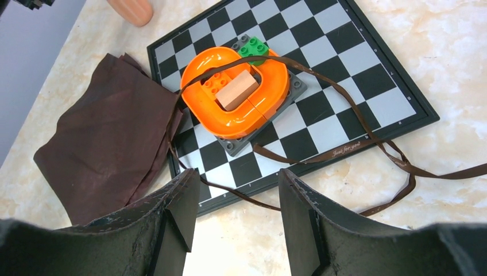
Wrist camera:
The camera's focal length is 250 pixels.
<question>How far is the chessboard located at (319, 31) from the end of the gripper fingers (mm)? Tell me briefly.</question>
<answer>approx 261 millimetres</answer>
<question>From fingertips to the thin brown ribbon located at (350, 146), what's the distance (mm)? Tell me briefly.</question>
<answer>About 166 millimetres straight-line.</answer>
